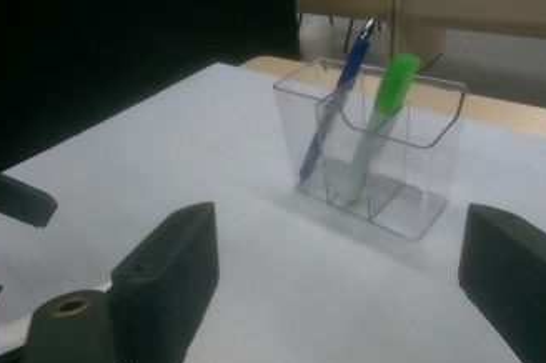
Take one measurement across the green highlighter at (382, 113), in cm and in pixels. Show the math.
Actual size ≈ 11.9 cm
Edge pixels: (344, 202), (407, 56)
Size in the image = √((407 − 344)² + (202 − 56)²) = 159 px
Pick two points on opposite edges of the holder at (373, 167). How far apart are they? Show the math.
Actual size ≈ 11.4 cm
Edge pixels: (348, 211), (375, 69)
Size in the image = √((375 − 348)² + (211 − 69)²) = 145 px
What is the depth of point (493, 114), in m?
0.433
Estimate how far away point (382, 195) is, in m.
0.265
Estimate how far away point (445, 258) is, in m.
0.261
